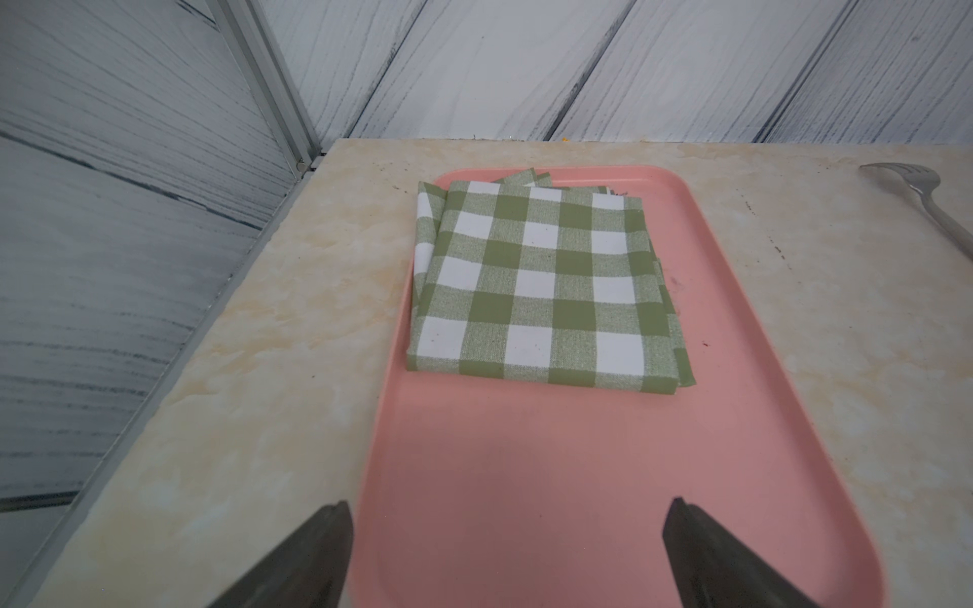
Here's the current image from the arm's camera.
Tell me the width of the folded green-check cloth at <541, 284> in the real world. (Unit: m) 0.157 m.
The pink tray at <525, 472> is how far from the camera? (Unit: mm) 167 mm.
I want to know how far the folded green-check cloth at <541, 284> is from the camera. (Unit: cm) 21.1 cm.
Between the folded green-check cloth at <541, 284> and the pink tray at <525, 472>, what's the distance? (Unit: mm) 101 mm.
